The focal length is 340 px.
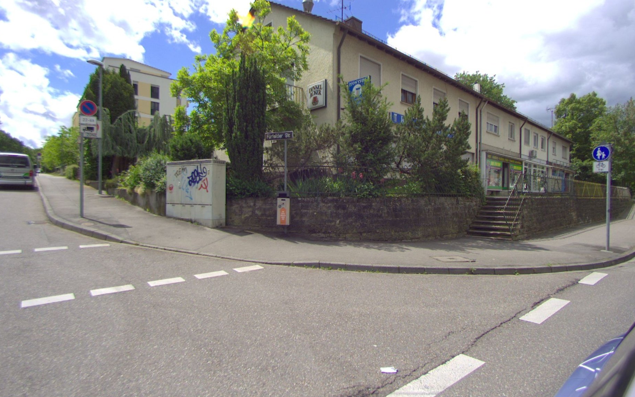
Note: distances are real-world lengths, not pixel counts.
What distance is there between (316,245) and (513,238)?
285 inches

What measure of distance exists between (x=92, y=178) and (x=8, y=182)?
16.2ft

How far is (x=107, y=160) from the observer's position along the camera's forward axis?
71.3 ft

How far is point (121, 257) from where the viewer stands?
6.27 meters

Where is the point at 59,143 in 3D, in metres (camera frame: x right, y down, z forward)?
(-37.47, -7.63, 49.40)

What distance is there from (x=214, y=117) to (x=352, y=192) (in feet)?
19.4

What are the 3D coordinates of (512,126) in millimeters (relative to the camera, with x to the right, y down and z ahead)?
(15474, -5455, 27306)

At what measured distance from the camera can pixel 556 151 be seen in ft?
120

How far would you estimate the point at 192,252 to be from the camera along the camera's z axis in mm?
7047

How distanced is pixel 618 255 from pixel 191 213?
11403 millimetres

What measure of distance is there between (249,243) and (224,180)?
7.86 ft

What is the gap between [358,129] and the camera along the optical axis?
32.8ft

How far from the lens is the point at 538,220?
1345cm

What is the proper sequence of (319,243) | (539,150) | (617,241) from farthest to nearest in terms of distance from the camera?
1. (539,150)
2. (617,241)
3. (319,243)

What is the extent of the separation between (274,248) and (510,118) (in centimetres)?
2560

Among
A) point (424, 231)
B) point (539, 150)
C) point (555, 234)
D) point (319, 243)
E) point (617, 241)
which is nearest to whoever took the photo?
point (319, 243)

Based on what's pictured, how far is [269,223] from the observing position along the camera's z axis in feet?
32.1

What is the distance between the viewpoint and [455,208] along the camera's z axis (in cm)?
1210

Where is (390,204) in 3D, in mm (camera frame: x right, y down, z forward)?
(2145, 160, 10089)

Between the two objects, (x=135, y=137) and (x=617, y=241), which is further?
(x=135, y=137)

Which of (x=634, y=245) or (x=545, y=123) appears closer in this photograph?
(x=634, y=245)

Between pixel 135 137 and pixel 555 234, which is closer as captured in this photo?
pixel 555 234

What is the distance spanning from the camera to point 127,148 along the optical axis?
63.7ft
